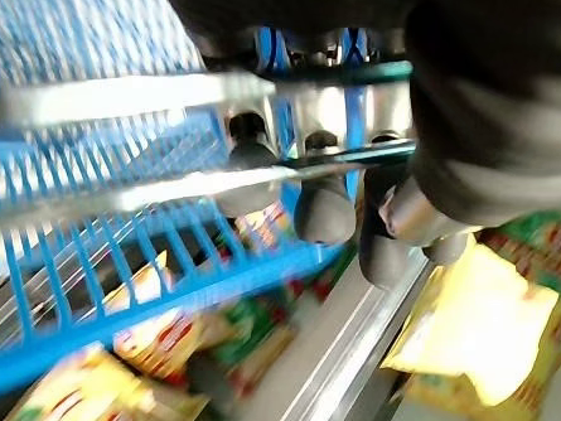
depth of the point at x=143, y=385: 56.0 centimetres.
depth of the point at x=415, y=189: 8.6 centimetres.
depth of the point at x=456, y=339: 46.6 centimetres.
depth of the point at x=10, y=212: 9.9 centimetres.
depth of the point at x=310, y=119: 12.0 centimetres.
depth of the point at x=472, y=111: 5.7 centimetres.
